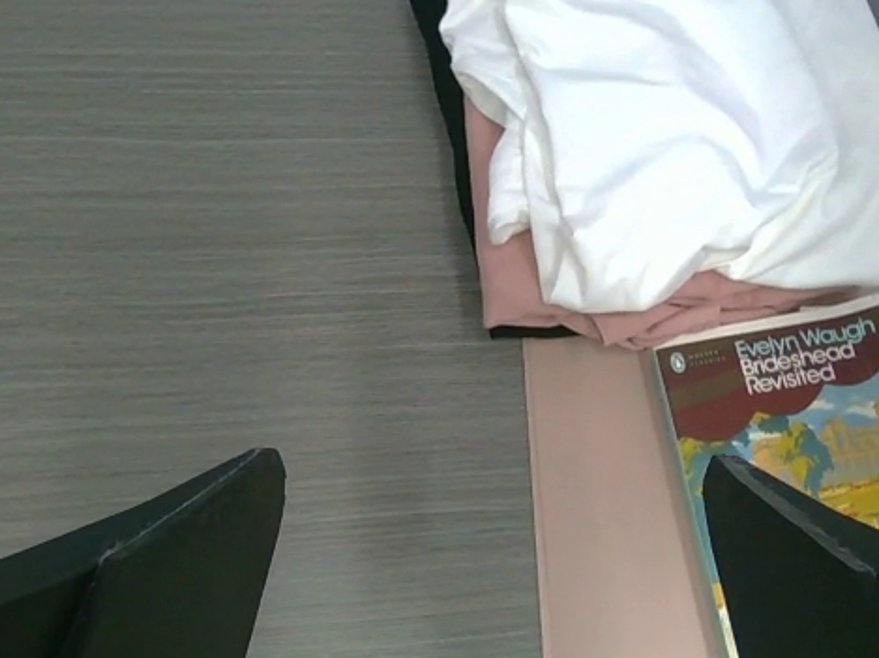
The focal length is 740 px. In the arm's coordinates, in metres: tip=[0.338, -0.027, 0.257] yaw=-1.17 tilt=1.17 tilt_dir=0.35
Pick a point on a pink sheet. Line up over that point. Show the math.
Pink sheet: pixel (711, 300)
Spot straight below the gripper: (441, 546)
Offset right in the image ≈ 0.138 m
Offset up in the image ≈ 0.126 m
Image right, in the arm's axes = (cos(yaw), sin(yaw)) = (cos(-1.17), sin(-1.17)) = (0.390, -0.921)
Image up, in the arm's axes = (-sin(yaw), cos(yaw)) = (0.921, 0.390)
Move = offset right × image right + offset up × image up = 0.138 × (0.390, -0.921) + 0.126 × (0.921, 0.390) = (0.170, -0.078) m
Target = tip + move = (0.338, -0.027) + (0.170, -0.078) = (0.508, -0.105) m
Distance to move = √(0.170² + (-0.078)²) = 0.187 m
Lined up already (within 0.02 m)? 0.187 ≥ 0.02, so no
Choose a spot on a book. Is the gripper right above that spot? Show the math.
Book: pixel (803, 394)
Spot straight below the gripper: (441, 546)
Offset right in the image ≈ 0.187 m
Offset up in the image ≈ 0.078 m
Image right, in the arm's axes = (cos(yaw), sin(yaw)) = (cos(-1.17), sin(-1.17)) = (0.390, -0.921)
Image up, in the arm's axes = (-sin(yaw), cos(yaw)) = (0.921, 0.390)
Move = offset right × image right + offset up × image up = 0.187 × (0.390, -0.921) + 0.078 × (0.921, 0.390) = (0.145, -0.142) m
Target = tip + move = (0.338, -0.027) + (0.145, -0.142) = (0.483, -0.169) m
Distance to move = √(0.145² + (-0.142)²) = 0.203 m
Lined up (within 0.02 m)? 0.203 ≥ 0.02, so no
